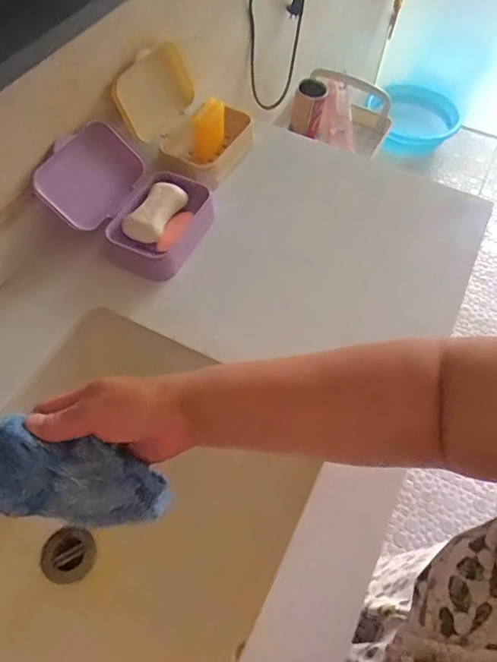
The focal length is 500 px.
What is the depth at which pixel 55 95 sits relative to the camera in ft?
1.76

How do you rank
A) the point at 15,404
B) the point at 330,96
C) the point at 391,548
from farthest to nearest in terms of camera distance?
1. the point at 391,548
2. the point at 330,96
3. the point at 15,404

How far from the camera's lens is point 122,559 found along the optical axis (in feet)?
1.77

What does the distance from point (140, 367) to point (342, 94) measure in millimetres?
839

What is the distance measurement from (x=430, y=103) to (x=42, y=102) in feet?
6.33

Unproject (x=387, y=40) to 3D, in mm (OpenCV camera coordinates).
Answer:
(529, -1102, 1905)

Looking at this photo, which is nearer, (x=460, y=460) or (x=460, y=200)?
(x=460, y=460)

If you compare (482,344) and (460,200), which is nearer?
(482,344)

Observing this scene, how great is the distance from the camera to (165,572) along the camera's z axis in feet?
1.76

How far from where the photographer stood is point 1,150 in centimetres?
50.8

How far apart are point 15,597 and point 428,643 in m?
0.43

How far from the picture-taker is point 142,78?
26.85 inches

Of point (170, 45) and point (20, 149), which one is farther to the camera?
point (170, 45)

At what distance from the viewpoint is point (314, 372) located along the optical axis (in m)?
0.34

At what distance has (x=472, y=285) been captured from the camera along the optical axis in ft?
5.38

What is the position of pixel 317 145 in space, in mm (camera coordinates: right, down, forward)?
(100, -271, 733)

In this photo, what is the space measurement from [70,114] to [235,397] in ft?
1.32

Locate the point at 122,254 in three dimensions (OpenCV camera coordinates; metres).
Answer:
(-0.138, -0.084, 0.551)

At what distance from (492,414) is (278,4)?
96.8 centimetres

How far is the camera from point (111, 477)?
0.36m

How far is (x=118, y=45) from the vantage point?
0.58m

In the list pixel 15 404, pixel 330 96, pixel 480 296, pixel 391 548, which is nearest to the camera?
pixel 15 404

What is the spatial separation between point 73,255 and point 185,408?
11.59 inches
